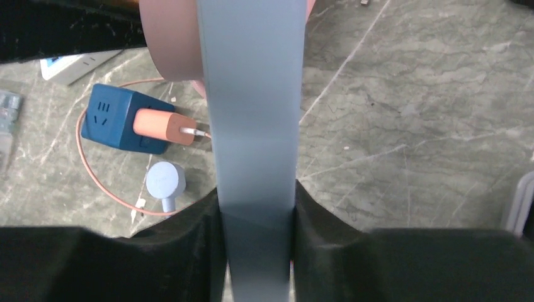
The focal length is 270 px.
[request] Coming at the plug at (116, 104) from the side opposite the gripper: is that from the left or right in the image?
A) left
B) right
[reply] A
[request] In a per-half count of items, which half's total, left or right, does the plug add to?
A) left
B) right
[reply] A
